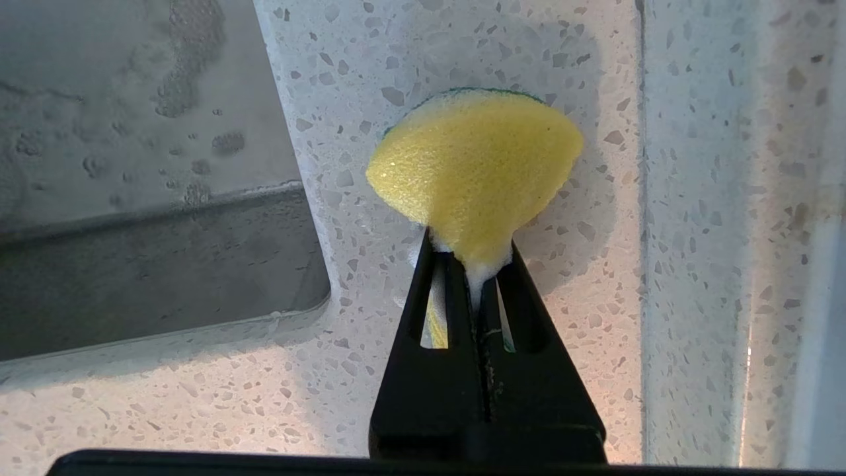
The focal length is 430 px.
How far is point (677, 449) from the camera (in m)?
0.14
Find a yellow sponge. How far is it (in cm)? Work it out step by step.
Location: (476, 164)
Edges: (425, 225), (526, 95)
Size in the image = √((526 - 425)² + (225 - 95)²) = 165 px
Actual size ≈ 3.9 cm
Distance from the camera = focal length × actual size / size in the image = 430 × 3.9 / 165 = 10.2 cm
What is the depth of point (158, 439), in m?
0.15
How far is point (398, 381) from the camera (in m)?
0.07
